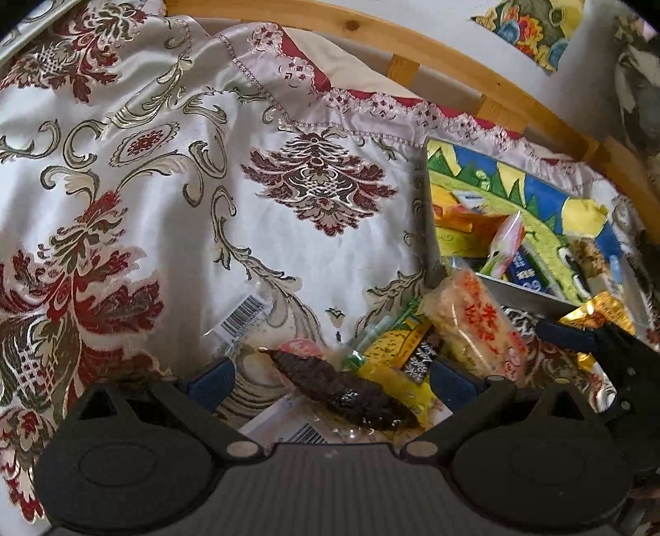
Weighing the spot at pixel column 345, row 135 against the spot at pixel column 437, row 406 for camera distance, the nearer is the spot at pixel column 437, row 406.
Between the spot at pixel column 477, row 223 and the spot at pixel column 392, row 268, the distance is 5 inches.
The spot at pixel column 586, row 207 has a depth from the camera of 15 inches.
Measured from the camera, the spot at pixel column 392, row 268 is 10 inches away.
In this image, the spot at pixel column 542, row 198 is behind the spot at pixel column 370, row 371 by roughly 9 inches.
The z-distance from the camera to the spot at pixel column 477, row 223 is 11 inches.
